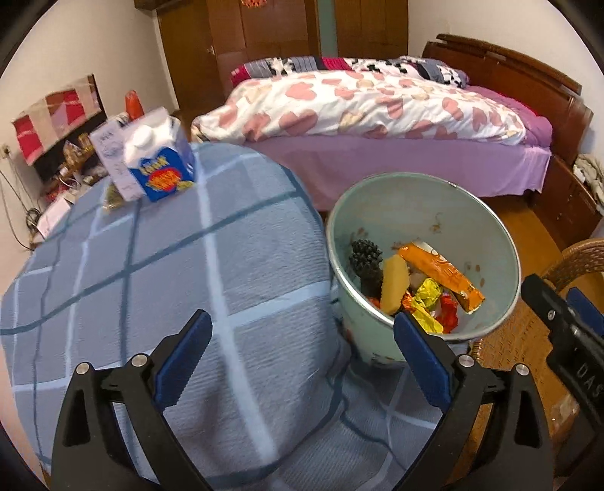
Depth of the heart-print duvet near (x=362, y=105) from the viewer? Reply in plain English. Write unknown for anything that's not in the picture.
The estimated depth of the heart-print duvet near (x=362, y=105) from the camera is 62.4 cm.
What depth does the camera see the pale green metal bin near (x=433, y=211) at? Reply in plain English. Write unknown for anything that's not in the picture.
Seen from the camera, the pale green metal bin near (x=433, y=211) lies at a depth of 29.2 cm.
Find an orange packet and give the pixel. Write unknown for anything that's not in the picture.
(x=441, y=273)
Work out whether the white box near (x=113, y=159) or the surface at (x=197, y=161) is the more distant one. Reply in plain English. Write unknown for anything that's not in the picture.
Between the surface at (x=197, y=161) and the white box near (x=113, y=159), the one that lies farther from the camera is the surface at (x=197, y=161).
